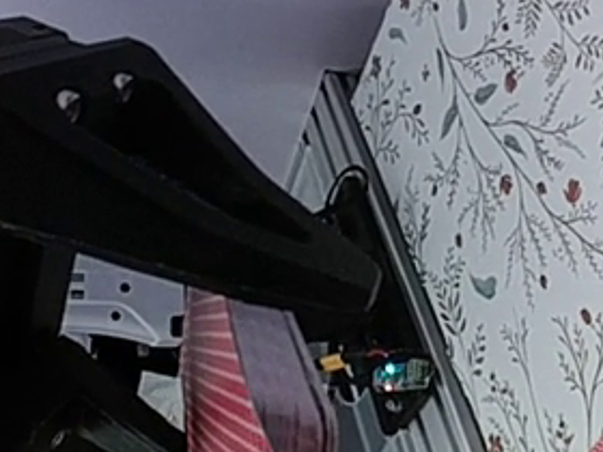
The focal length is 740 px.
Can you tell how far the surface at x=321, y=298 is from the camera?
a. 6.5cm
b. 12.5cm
b
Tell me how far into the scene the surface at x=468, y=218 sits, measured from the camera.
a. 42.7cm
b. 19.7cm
a
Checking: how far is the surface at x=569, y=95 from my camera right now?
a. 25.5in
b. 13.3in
b
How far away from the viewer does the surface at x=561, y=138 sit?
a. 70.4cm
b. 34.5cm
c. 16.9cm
b
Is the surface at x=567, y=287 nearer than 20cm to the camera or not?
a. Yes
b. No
b
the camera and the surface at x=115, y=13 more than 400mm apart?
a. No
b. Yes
b
